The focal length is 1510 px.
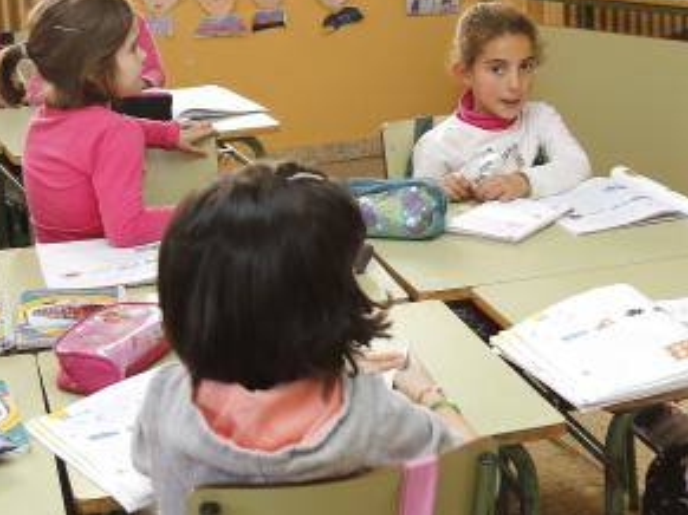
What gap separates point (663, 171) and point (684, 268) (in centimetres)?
238

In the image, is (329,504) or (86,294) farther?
(86,294)

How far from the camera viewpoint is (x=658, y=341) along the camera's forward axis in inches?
85.3

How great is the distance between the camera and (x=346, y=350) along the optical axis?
1.67 metres

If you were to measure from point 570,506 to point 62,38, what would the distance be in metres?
1.39

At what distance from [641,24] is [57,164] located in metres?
3.87

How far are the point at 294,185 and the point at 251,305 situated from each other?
0.45 ft

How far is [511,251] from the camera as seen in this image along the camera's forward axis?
267cm

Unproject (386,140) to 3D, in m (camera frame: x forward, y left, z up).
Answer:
(3.26, -0.09, 0.25)

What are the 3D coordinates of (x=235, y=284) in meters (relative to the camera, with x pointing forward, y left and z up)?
(1.61, 0.11, -0.03)

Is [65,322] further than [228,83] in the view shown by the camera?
No

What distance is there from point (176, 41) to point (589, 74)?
1.61 m

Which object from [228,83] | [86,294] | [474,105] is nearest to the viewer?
[86,294]

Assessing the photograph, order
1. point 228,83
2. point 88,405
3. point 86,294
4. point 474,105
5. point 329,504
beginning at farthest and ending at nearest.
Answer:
point 228,83 → point 474,105 → point 86,294 → point 88,405 → point 329,504

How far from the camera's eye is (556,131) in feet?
10.6

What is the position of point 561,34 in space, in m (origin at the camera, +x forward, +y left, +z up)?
(4.95, -0.72, 0.74)

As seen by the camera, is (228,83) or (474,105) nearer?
(474,105)

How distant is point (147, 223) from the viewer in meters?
2.72

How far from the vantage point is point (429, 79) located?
608 cm

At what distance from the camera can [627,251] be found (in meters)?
2.64

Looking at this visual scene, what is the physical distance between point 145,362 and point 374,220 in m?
0.71

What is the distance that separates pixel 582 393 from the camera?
6.65 ft

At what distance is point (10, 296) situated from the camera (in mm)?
2515
